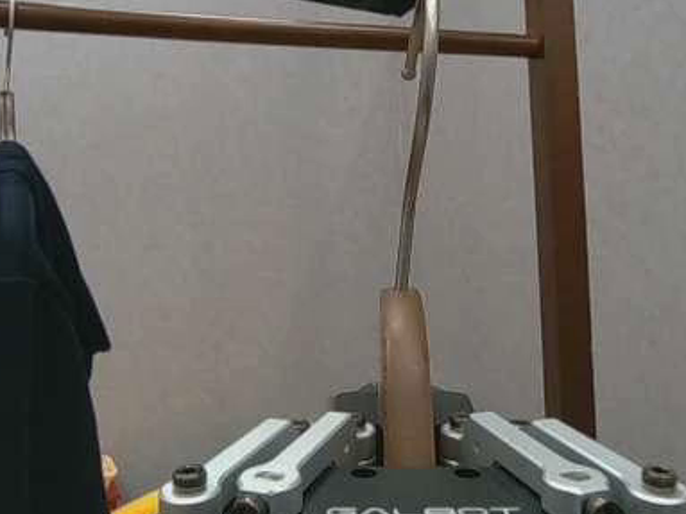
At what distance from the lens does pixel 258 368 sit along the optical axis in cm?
131.7

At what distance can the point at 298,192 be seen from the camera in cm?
135.2

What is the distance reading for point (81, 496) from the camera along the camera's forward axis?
413 mm

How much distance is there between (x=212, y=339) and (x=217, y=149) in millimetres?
345

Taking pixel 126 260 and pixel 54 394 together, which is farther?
pixel 126 260

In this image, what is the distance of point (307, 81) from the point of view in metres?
1.358

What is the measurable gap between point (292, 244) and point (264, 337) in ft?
0.602

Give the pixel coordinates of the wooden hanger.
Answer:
(407, 350)

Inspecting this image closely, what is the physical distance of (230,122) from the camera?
130.2 centimetres

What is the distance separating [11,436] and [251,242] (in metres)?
0.943

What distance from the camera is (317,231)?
137.0 cm

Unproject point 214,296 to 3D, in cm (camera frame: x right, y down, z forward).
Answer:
(-23.1, 7.1, 128.4)

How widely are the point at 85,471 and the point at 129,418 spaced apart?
2.743 ft

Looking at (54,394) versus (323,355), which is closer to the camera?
(54,394)

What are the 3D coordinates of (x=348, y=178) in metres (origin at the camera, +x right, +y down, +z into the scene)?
(0.013, -0.157, 1.396)

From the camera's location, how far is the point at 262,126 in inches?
52.16

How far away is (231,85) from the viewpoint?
1305 mm
